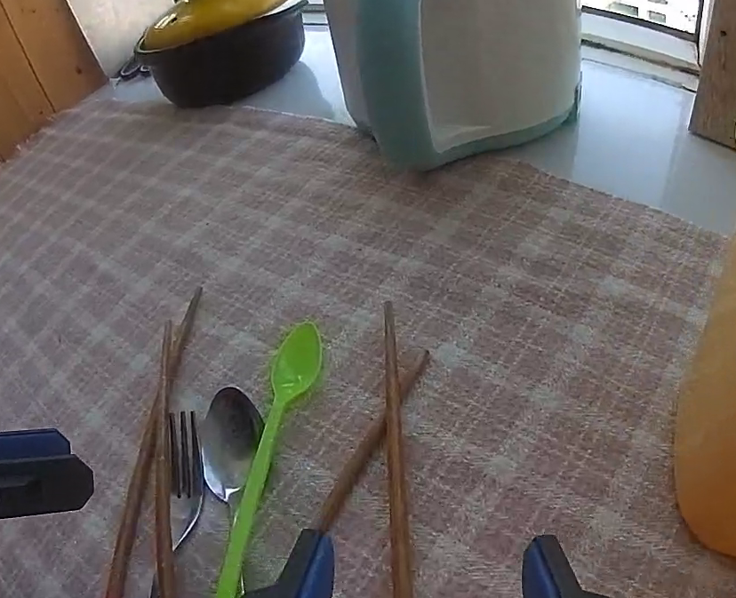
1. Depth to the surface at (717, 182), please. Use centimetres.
30.3 cm
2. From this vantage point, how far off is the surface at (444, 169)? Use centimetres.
33.9 cm
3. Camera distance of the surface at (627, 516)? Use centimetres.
17.9 cm
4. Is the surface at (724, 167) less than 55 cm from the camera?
yep
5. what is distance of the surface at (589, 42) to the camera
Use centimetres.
44.8 cm
